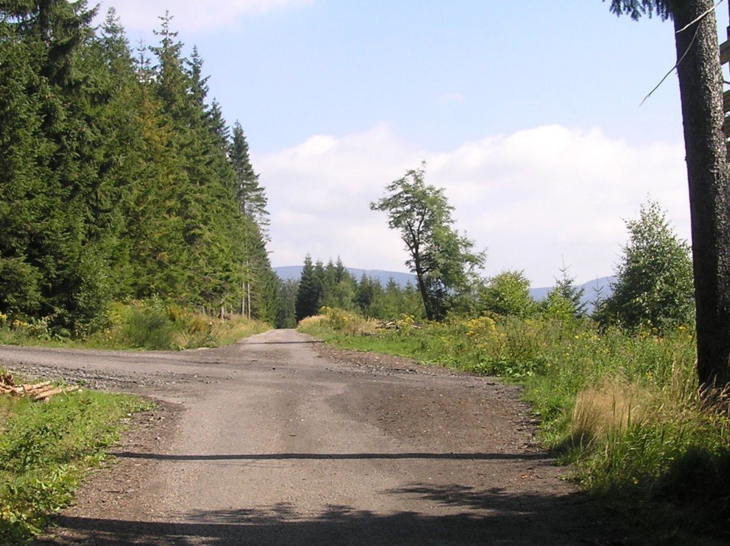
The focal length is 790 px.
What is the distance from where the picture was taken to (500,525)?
6.42 m

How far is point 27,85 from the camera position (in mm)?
28671

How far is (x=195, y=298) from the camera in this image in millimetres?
50288

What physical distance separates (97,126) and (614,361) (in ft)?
89.6

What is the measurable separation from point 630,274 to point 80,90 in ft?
78.0

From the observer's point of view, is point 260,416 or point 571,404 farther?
point 260,416

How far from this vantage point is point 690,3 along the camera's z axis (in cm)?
844

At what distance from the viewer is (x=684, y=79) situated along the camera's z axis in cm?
872

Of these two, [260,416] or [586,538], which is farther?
[260,416]

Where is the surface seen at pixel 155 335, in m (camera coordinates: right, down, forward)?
(-7.85, 2.34, 29.51)

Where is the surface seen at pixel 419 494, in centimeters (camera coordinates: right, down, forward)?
(54, 218, 760)

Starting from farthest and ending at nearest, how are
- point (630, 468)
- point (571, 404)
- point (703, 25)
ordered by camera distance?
point (571, 404)
point (703, 25)
point (630, 468)

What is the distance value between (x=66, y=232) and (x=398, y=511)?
24.6 meters

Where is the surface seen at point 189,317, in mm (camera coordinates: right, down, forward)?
(-8176, 2082, 36654)

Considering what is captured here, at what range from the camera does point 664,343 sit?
13401mm

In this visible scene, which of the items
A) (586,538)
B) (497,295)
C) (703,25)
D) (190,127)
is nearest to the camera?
(586,538)

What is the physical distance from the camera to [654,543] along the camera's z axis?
18.3 feet

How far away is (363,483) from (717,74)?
19.2ft

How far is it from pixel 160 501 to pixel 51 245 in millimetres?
22460

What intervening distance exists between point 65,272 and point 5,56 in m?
7.32

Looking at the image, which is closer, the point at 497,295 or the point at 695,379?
the point at 695,379

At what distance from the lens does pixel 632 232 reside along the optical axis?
33538 mm

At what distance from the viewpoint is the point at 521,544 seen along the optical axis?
588cm
